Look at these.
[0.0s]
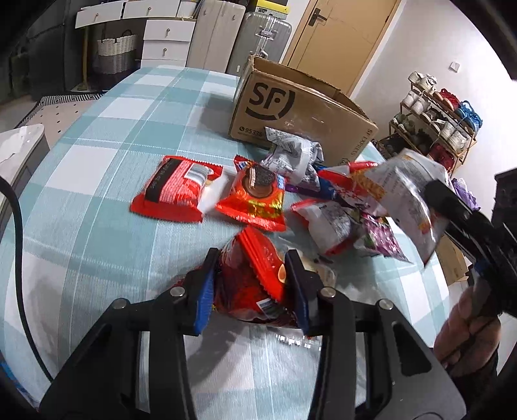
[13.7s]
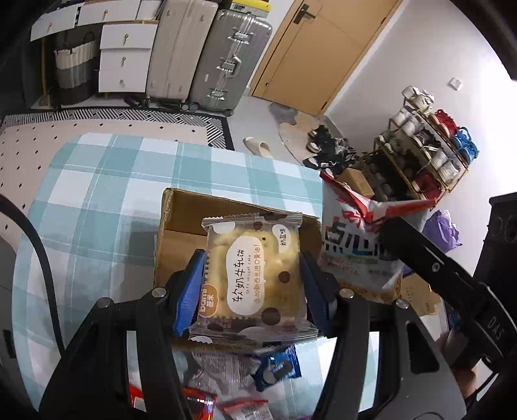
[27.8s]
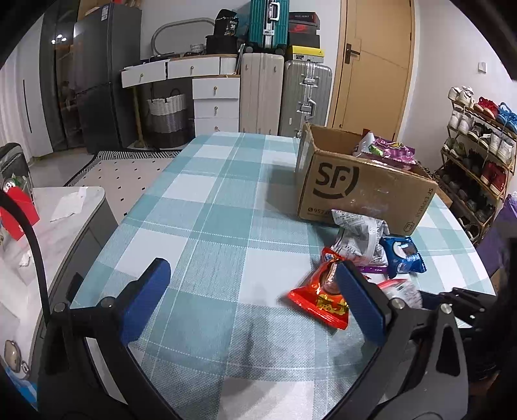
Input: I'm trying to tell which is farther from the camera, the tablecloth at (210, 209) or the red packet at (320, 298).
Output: the tablecloth
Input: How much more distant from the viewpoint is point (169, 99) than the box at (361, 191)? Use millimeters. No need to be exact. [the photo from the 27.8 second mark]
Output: 1217 millimeters
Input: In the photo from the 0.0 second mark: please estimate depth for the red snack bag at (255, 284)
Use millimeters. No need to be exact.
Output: 90 millimeters
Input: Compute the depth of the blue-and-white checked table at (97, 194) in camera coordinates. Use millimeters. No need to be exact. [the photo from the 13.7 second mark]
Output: 287 millimeters
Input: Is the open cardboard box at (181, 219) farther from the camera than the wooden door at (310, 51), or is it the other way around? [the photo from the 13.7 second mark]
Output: the wooden door
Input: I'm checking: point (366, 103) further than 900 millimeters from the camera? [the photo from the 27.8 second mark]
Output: yes
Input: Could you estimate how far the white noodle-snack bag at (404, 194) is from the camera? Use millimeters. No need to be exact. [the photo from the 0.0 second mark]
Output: 134 millimeters
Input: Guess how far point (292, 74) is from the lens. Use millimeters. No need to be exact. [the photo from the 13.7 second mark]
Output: 1915 millimeters
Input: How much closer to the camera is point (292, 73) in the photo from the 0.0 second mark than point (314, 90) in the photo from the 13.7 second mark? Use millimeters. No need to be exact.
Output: 1792 millimeters
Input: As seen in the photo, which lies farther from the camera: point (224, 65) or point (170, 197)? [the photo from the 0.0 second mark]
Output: point (224, 65)
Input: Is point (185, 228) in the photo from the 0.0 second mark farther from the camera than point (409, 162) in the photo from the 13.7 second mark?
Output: no
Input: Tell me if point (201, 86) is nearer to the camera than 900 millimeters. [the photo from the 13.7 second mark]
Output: no
